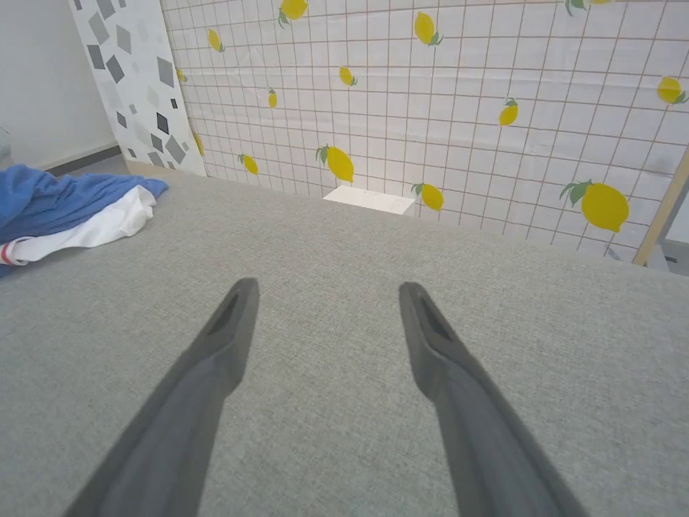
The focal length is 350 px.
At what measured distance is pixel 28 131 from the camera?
1488 millimetres

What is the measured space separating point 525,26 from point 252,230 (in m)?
0.609

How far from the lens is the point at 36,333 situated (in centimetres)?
22.6

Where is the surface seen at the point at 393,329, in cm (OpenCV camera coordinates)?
(3.1, 4.4, 22.2)

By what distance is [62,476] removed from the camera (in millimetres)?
151

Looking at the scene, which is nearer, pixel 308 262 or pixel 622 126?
pixel 308 262

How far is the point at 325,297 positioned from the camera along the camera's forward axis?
0.814 ft

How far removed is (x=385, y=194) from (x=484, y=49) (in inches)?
14.69

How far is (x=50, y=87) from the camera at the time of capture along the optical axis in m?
1.503

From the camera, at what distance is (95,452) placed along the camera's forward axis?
0.527 feet

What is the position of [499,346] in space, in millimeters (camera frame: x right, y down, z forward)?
(88, 50, 208)

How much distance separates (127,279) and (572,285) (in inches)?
13.23

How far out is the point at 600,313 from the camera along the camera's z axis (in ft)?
0.765

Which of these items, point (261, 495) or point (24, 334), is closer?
point (261, 495)

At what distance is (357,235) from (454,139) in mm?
546

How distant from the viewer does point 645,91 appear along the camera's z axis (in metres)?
0.580

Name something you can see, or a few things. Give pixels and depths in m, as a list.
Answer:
- garment [29,212]: 0.296 m
- lemon-patterned panel [467,108]: 0.723 m

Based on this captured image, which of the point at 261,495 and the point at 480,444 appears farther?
the point at 261,495
